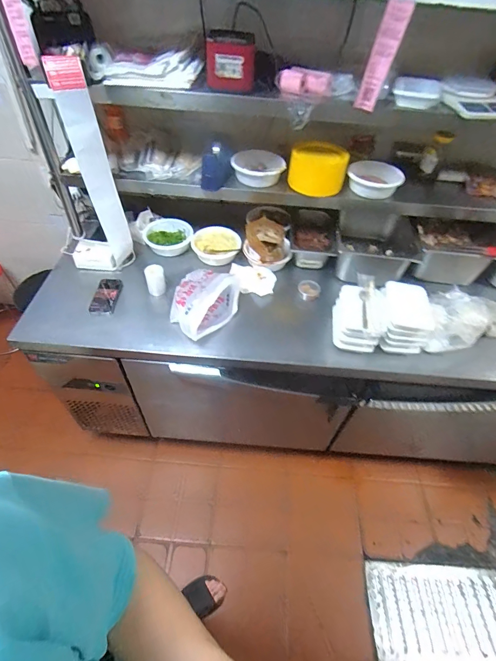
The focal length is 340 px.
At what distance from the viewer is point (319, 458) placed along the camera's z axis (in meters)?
1.526

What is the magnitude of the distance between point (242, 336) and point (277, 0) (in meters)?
0.843

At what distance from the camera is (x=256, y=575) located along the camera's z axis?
1.280 meters

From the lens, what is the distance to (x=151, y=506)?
1420 mm

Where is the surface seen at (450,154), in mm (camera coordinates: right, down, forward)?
(738, -642, 1242)

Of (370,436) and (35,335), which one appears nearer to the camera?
(35,335)

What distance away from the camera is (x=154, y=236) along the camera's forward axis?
4.129ft

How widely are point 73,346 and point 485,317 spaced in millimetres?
1187

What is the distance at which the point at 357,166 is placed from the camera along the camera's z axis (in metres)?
1.125

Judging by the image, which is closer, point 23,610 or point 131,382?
point 23,610

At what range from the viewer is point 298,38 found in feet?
3.157

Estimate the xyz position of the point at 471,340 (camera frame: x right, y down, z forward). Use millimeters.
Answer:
(633, 28, 965)

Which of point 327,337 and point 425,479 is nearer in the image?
point 327,337

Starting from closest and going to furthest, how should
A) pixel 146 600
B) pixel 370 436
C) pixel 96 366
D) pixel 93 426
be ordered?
pixel 146 600 → pixel 96 366 → pixel 93 426 → pixel 370 436

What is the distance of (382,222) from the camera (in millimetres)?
1359

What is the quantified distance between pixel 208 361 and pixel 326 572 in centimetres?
97.5

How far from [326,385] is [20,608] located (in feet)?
2.899

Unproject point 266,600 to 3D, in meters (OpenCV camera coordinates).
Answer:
(0.066, 0.978, 1.237)

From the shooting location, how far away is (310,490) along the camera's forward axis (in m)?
1.444

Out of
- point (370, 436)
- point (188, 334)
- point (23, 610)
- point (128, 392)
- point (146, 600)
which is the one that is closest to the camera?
point (23, 610)

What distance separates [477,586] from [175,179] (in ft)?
6.063

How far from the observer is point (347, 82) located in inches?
37.02

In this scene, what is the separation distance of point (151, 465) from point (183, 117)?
140.8 cm
